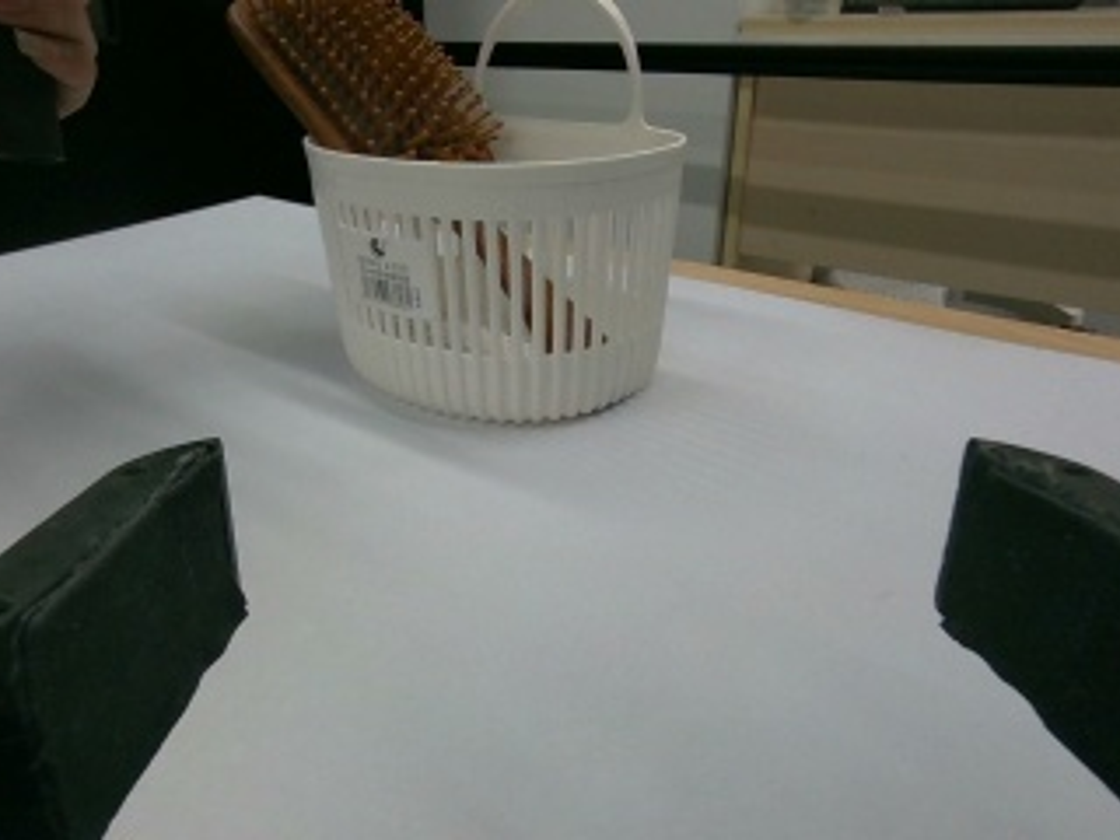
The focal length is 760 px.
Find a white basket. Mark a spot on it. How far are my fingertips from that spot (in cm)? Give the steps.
Where the fingertips would meet: pixel (576, 463), depth ~ 11.2 cm
White basket: pixel (498, 260), depth ~ 27.1 cm
Forward = object depth - fingertip depth = 27.1 - 11.2 = 15.9 cm
Right of the fingertips ~ -1.5 cm
Down from the fingertips ~ -6.3 cm
Total distance = sqrt(forward**2 + right**2 + down**2) = sqrt(15.9**2 + (-1.5)**2 + (-6.3)**2) = 17.2 cm
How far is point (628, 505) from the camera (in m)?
0.26
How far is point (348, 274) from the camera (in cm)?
30.7
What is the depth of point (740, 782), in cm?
16.3
